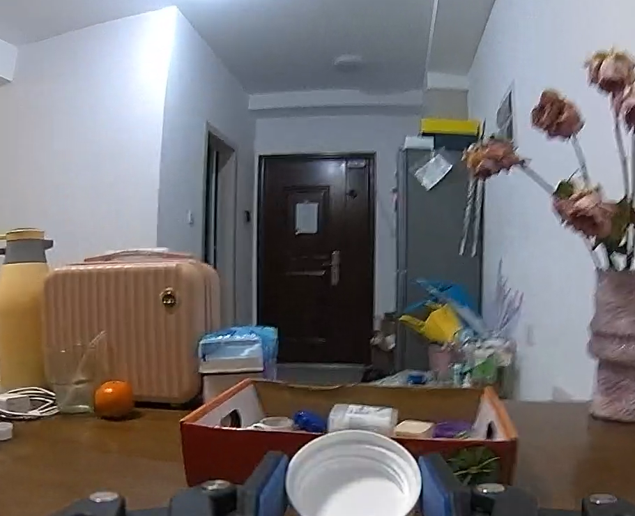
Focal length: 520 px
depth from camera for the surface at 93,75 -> 316.4 cm
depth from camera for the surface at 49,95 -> 320.3 cm
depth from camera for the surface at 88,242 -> 308.1 cm
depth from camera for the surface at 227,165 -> 456.5 cm
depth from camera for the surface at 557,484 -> 46.8 cm
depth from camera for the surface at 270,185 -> 528.0 cm
